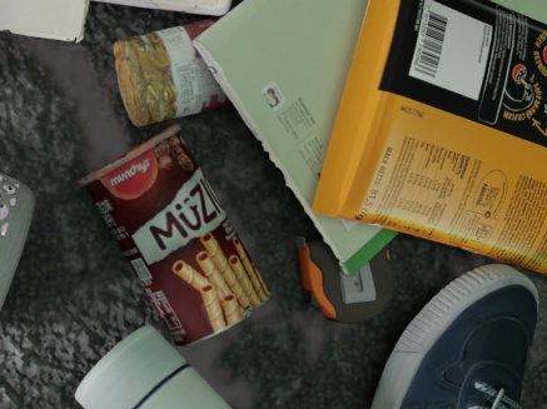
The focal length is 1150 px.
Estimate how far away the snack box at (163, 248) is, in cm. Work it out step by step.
Endpoints: (126, 151), (230, 327)
Real span ≈ 12.5 cm
Apparent span = √((230 - 126)² + (327 - 151)²) = 204 px
Distance = focal length · real span / apparent span = 1150 · 12.5 / 204 = 70.5 cm
